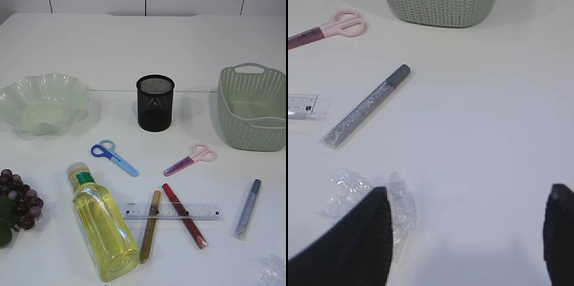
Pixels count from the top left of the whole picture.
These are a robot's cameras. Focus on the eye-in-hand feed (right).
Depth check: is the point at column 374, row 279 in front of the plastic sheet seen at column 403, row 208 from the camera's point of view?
Yes
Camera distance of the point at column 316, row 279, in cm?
7.5 centimetres
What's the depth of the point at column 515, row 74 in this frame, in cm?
44.1 centimetres
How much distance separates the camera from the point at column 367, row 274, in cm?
9.8 centimetres
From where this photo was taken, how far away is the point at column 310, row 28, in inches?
19.8 inches
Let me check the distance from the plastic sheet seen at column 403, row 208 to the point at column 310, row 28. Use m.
0.286 metres
